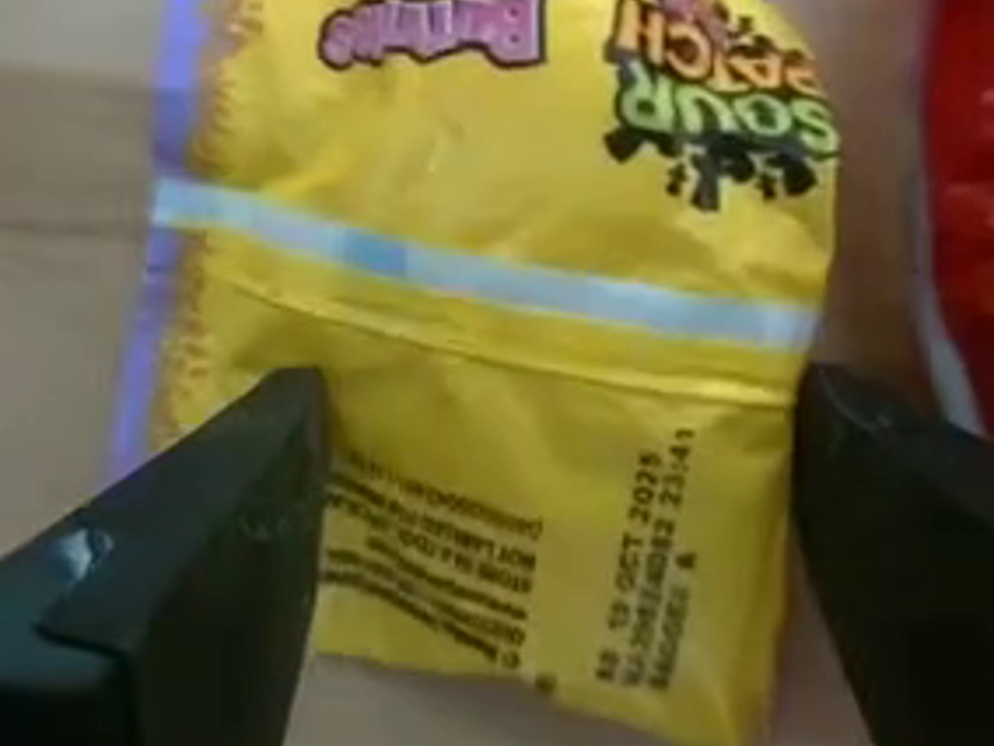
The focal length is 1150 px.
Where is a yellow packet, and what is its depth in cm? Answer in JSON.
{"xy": [502, 260], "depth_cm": 10.3}
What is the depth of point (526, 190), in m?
0.10
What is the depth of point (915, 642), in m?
0.09
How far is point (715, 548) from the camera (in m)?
0.10
